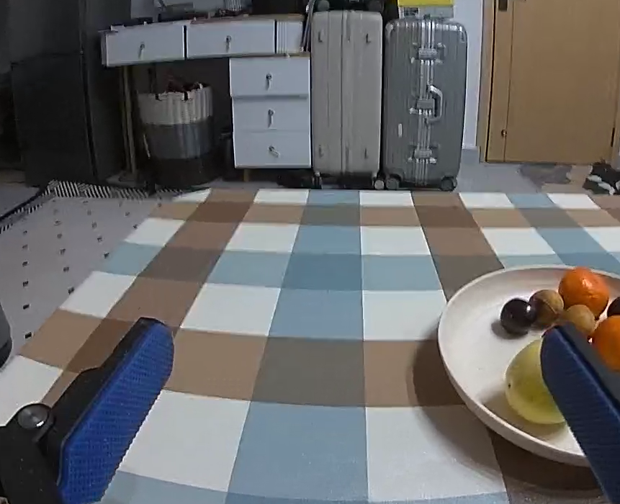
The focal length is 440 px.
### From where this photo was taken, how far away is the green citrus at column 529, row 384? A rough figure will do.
Roughly 0.23 metres from the viewpoint.

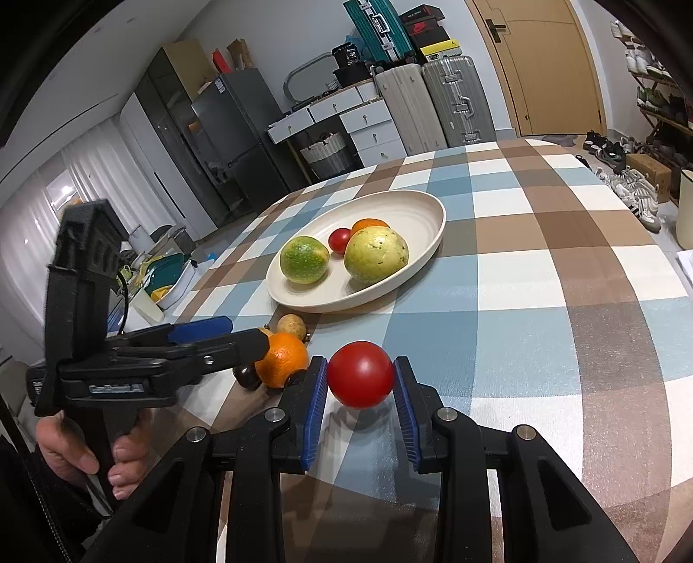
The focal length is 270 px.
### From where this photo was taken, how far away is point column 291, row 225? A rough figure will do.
Roughly 0.50 metres from the viewpoint.

